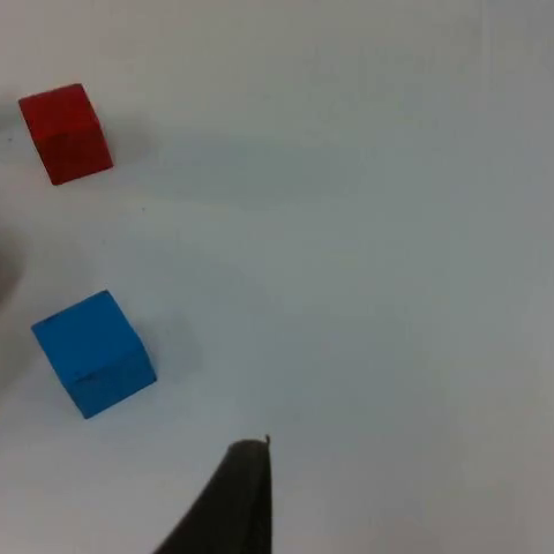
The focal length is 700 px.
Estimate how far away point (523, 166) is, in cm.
55.8
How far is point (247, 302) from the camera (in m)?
0.484
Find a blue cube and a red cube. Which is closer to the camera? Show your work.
Blue cube: pixel (96, 352), depth ≈ 40.7 cm
Red cube: pixel (60, 115), depth ≈ 51.6 cm
Comparison: 40.7 < 51.6
Closer to the camera: blue cube
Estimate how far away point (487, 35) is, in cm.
65.1
